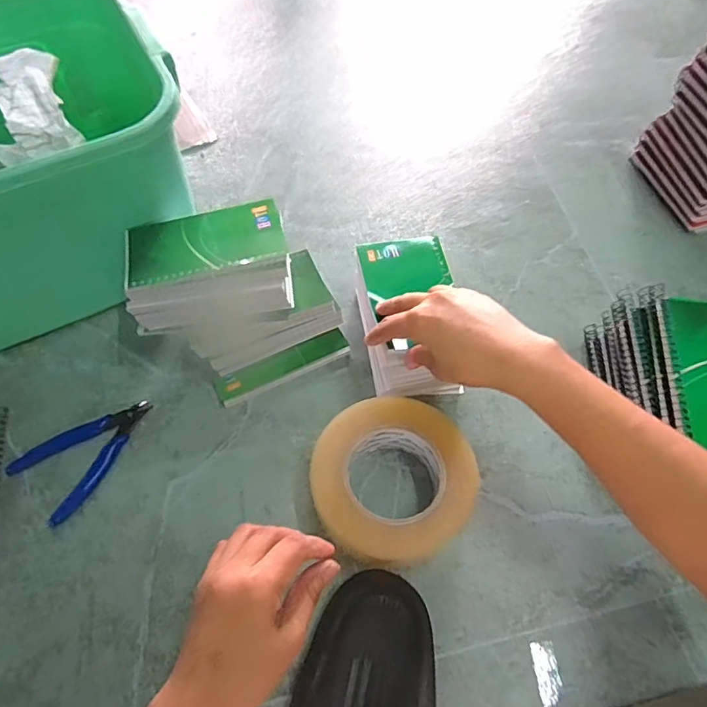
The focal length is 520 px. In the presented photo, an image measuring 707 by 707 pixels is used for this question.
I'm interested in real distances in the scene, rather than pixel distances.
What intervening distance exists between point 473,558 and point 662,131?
0.543 metres

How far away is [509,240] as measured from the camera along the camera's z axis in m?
0.600

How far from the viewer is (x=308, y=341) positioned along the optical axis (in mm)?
516

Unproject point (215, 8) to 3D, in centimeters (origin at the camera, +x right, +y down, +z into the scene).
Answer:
(-21.3, -53.5, 84.4)

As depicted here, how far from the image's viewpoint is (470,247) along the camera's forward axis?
593mm

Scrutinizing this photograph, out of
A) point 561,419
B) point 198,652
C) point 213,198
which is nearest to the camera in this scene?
point 198,652

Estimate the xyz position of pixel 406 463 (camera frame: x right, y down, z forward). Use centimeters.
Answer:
(4.8, 10.0, 47.0)

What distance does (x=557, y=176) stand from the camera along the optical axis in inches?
25.82

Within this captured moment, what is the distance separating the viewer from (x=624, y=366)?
1.463ft

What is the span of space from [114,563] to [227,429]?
14.3 centimetres

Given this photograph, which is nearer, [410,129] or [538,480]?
[538,480]

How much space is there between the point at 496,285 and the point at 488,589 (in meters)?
0.309

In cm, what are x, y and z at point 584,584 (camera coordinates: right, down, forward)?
(19.2, 19.1, 42.2)

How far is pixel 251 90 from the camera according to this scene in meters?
0.742

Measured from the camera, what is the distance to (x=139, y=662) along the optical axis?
398 millimetres

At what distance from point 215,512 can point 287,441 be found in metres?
0.087

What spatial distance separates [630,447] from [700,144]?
0.445m

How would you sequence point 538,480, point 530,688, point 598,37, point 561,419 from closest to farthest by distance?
1. point 561,419
2. point 530,688
3. point 538,480
4. point 598,37

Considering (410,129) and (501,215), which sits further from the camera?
(410,129)

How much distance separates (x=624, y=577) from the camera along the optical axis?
0.424 metres

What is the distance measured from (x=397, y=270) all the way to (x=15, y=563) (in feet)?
1.355

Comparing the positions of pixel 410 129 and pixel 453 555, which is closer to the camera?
pixel 453 555

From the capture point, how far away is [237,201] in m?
0.623
